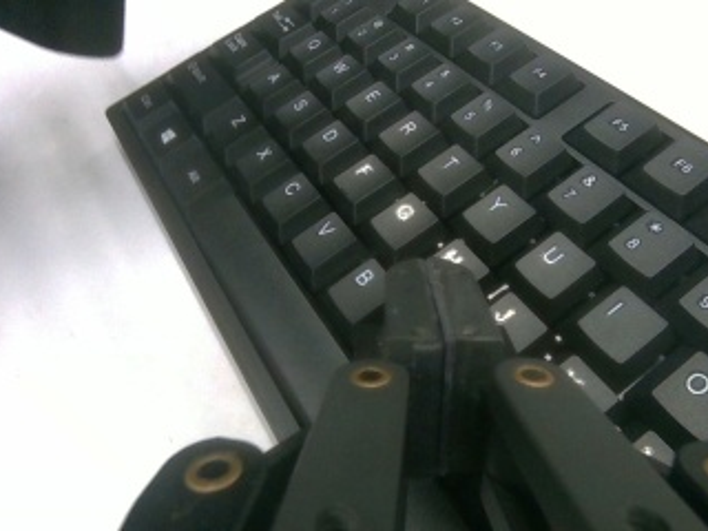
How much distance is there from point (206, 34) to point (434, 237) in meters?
0.17

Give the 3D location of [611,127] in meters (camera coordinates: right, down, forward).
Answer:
(0.067, -0.036, 0.122)

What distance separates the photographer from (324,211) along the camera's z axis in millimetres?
133

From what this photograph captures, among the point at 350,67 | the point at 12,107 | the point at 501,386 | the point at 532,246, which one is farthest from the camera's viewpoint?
the point at 12,107

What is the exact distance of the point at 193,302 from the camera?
0.15 m

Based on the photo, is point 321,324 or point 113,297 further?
point 113,297

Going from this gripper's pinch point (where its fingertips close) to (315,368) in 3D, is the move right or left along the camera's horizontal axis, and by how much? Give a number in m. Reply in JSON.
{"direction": "left", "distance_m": 0.024}

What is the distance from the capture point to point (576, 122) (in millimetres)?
130

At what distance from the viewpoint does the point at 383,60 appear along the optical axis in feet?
0.51

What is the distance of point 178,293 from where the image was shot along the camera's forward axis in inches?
6.05

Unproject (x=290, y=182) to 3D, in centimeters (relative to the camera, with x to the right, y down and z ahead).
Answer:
(-1.8, -2.4, 14.0)

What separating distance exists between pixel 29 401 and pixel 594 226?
16.3cm

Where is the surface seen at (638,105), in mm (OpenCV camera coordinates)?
(78, -44, 127)

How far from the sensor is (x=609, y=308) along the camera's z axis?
0.10 meters

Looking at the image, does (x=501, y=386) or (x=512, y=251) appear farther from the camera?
(x=512, y=251)

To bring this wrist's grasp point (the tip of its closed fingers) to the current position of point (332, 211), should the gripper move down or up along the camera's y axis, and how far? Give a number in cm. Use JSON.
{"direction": "up", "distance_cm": 2.2}

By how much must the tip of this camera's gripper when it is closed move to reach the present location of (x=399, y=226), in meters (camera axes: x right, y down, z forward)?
(-0.004, -0.016, 0.011)

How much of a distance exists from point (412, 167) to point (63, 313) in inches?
4.75

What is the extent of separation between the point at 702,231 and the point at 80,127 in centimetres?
22.4

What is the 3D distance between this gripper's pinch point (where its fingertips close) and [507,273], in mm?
22

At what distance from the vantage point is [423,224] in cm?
12.1

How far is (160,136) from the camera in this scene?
0.17 metres

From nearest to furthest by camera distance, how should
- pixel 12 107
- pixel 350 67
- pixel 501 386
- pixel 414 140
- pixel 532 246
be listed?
pixel 501 386 < pixel 532 246 < pixel 414 140 < pixel 350 67 < pixel 12 107

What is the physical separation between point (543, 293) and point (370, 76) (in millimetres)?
91

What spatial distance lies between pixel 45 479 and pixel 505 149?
0.15 meters

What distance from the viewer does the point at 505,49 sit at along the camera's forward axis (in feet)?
0.47

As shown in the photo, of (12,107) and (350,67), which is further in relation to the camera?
(12,107)
